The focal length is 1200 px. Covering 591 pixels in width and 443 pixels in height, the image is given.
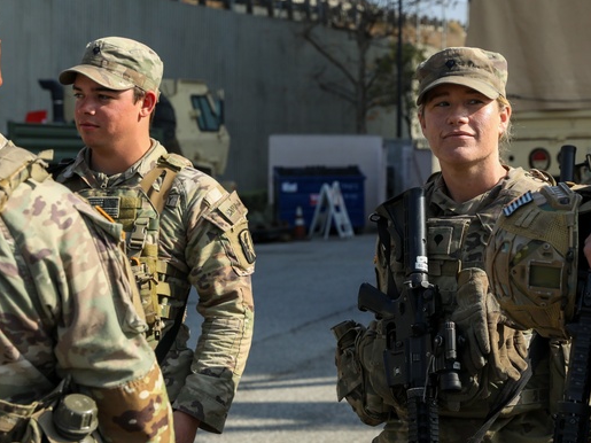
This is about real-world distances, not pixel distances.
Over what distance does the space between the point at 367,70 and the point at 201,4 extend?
8.48 metres

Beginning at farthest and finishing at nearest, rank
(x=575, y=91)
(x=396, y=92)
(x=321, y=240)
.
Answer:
(x=396, y=92), (x=321, y=240), (x=575, y=91)

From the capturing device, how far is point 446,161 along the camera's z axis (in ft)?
11.6

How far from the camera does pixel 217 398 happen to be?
11.4ft

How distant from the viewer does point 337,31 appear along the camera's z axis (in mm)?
36843

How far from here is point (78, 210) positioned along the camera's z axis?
2.27 metres

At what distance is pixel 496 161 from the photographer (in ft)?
11.8

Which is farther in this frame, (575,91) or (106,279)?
(575,91)

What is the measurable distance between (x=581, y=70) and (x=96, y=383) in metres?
7.33

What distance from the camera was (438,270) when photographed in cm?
345

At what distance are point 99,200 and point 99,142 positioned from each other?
214 millimetres

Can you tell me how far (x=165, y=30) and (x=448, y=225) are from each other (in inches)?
1015

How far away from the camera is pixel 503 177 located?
363 cm

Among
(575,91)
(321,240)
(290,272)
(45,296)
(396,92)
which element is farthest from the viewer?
(396,92)

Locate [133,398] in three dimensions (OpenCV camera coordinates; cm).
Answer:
(-30, 33, 224)

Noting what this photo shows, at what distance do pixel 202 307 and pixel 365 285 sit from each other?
1.71 ft

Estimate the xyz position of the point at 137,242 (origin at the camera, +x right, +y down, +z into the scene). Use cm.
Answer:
(-47, 6, 361)

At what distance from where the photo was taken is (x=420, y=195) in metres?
3.45

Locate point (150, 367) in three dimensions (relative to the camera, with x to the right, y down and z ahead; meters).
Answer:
(-0.27, 0.28, 2.28)

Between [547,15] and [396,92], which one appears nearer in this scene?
[547,15]

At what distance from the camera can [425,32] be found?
4461 cm

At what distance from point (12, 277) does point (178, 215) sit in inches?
61.2

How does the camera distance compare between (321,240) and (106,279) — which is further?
(321,240)
